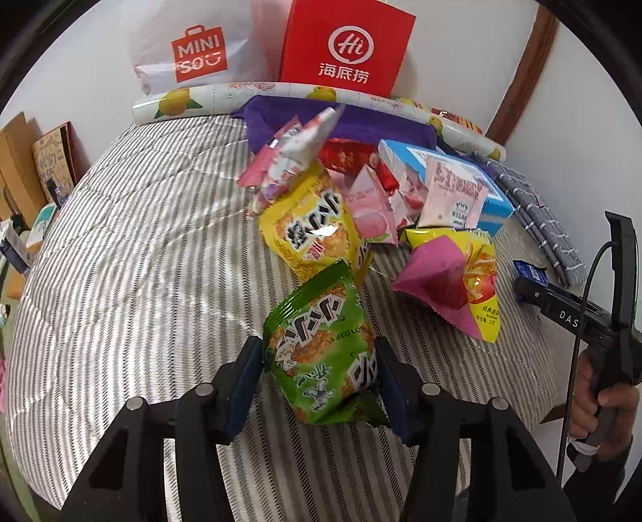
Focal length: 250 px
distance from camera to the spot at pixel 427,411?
6.6 centimeters

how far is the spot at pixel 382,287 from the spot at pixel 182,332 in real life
13.7 centimeters

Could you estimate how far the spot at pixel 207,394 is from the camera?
7.1 centimeters

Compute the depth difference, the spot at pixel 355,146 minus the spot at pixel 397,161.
-4.9 centimeters

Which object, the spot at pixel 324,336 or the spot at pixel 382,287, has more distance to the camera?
the spot at pixel 382,287

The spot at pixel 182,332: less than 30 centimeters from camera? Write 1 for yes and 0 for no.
1

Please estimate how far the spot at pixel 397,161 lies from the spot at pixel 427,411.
19.8 centimeters

